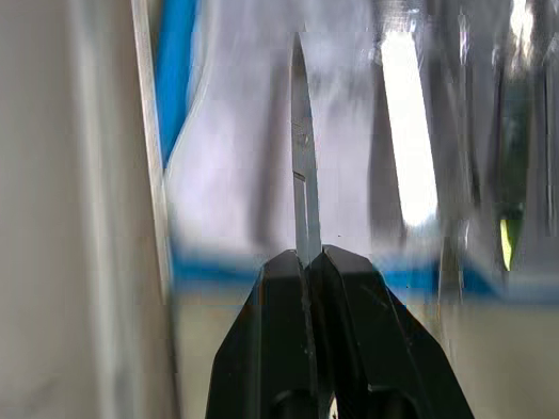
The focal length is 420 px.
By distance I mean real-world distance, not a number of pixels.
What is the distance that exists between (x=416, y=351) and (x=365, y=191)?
7.4 centimetres

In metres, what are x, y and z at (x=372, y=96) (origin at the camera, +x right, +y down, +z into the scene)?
(0.030, -0.036, 0.135)

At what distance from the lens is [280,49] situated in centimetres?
14.2

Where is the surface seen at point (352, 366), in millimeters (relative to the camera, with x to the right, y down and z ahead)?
(11, 24, 63)

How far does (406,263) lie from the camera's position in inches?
4.95

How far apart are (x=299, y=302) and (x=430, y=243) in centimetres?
7.2

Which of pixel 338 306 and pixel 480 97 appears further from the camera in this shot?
pixel 480 97

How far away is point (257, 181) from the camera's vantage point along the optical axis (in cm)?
13.0

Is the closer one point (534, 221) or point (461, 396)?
point (461, 396)

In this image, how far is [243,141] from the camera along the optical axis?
0.134m

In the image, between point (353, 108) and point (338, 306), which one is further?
point (353, 108)

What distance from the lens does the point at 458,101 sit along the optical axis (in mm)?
134

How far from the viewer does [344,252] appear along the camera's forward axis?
0.085 metres

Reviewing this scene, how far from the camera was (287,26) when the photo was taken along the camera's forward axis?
0.469 feet

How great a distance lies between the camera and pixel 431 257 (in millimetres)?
126

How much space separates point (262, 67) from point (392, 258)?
0.075m

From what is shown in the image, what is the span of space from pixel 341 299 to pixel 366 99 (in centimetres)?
8.3

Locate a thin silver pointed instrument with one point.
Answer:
(301, 165)
